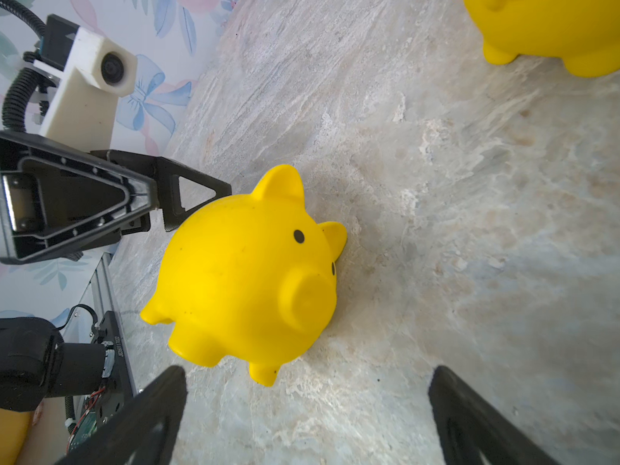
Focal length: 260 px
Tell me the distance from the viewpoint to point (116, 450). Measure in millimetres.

57 mm

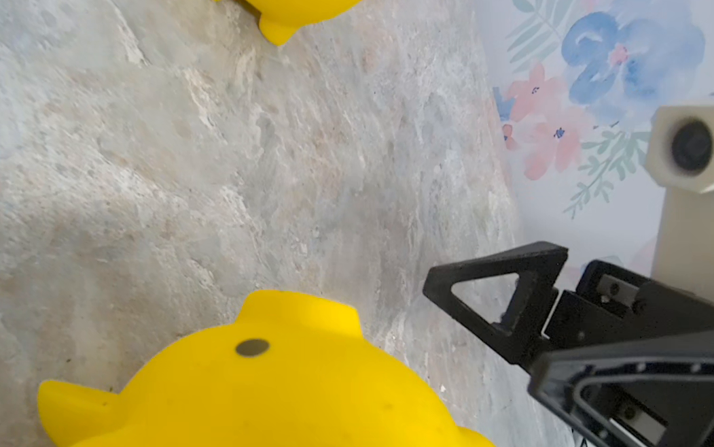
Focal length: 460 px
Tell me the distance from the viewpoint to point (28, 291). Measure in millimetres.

119 mm

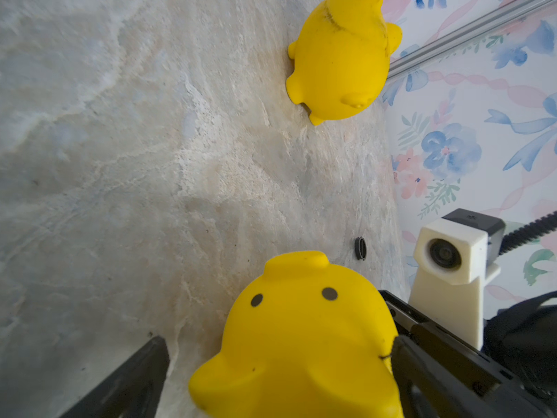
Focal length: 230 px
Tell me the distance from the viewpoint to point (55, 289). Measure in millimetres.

93 mm

